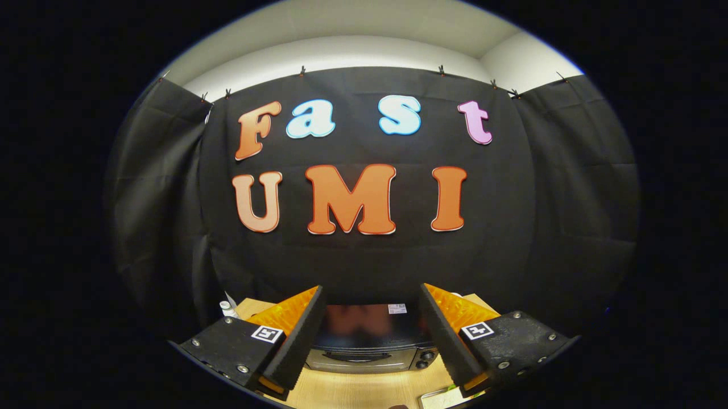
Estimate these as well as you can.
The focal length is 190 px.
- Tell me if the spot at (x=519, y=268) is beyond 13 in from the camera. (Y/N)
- Y
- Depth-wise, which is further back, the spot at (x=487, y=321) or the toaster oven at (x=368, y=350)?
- The toaster oven at (x=368, y=350) is more distant.
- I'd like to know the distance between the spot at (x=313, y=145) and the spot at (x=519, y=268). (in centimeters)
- Roughly 129.1 cm.
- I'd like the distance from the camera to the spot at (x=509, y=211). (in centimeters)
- Around 72.9 cm.
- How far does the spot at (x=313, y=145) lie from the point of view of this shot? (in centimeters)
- 71.4 cm, roughly.
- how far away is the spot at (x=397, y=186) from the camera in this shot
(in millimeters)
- Depth: 716 mm.
